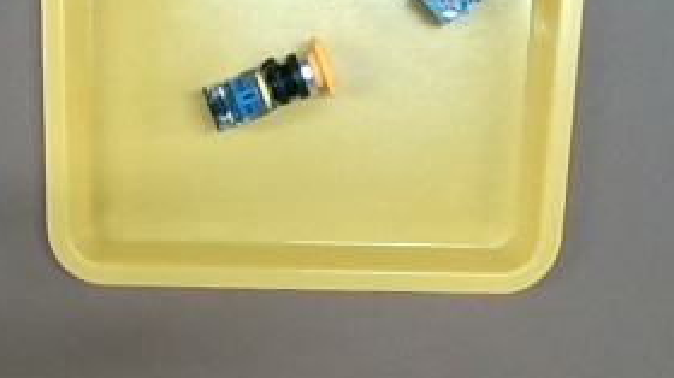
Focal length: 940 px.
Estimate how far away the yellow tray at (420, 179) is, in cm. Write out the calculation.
Physical size ≈ 33.0 cm
Edges: (44, 72), (574, 79)
Size in pixels = √((574 - 44)² + (79 - 72)²) = 530 px
Distance from the camera = focal length × physical size / size in pixels = 940 × 33.0 / 530 = 58.5 cm
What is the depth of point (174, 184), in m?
0.63
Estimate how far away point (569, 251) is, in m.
0.62
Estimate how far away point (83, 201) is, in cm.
62.2
